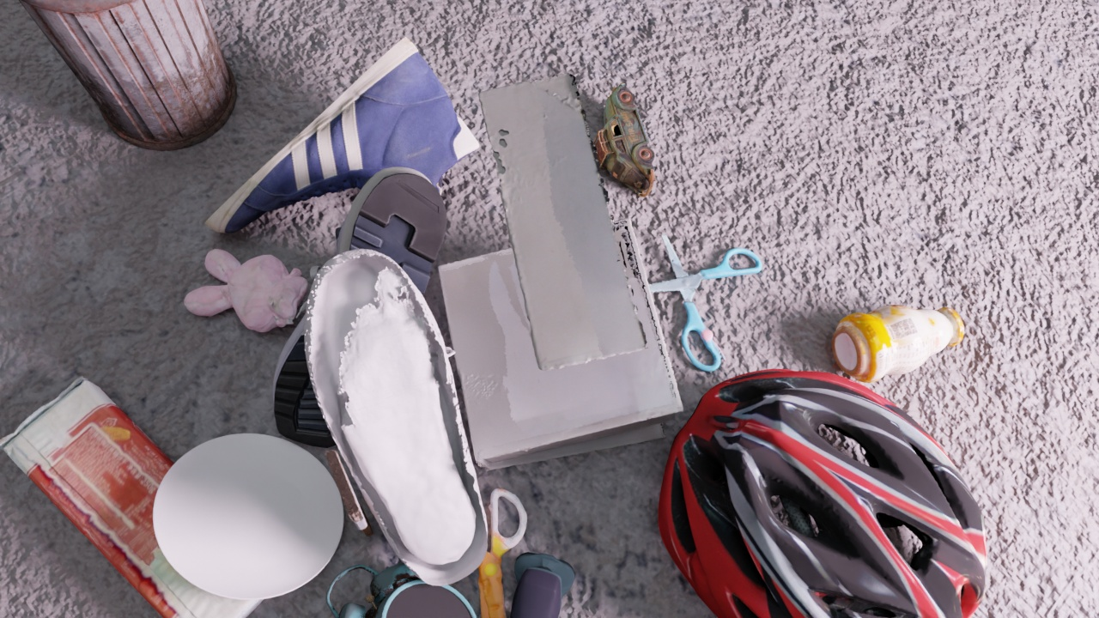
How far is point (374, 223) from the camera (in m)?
0.59
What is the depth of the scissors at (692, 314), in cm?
72.1
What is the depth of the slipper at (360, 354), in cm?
56.4
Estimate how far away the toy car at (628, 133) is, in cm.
74.6
